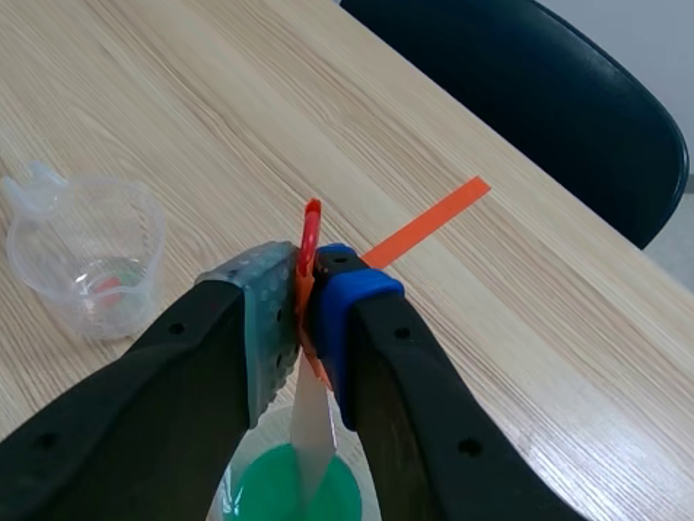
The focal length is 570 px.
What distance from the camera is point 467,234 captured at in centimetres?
50.9

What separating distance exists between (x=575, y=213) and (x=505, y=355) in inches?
6.90

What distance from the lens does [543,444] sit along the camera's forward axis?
0.418 metres

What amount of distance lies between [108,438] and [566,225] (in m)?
0.523

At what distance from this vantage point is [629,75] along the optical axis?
1.800 ft

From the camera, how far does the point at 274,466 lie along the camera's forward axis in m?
0.365

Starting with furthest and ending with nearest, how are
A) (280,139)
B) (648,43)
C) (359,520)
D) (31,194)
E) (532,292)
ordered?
1. (648,43)
2. (280,139)
3. (532,292)
4. (31,194)
5. (359,520)

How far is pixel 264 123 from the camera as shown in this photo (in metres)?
0.544

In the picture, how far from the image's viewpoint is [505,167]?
55.9 centimetres

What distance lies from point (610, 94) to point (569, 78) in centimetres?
4.3

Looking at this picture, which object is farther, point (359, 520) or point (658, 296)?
point (658, 296)

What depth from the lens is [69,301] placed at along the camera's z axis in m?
0.338

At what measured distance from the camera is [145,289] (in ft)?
1.167

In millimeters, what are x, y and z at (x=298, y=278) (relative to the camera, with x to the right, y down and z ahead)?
(-11, 4, 125)

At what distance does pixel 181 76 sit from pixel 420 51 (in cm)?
26.2

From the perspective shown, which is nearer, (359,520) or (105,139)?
(359,520)

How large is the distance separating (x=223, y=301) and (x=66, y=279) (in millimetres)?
377

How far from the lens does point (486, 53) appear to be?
0.600 m

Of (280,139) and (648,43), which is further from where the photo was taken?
(648,43)

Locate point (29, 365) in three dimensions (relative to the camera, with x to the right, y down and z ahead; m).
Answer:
(-0.218, 0.072, 0.395)

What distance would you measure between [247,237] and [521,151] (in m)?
0.310

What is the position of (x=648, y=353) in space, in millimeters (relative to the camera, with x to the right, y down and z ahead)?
(252, 78, 470)

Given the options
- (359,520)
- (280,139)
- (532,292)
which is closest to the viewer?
(359,520)
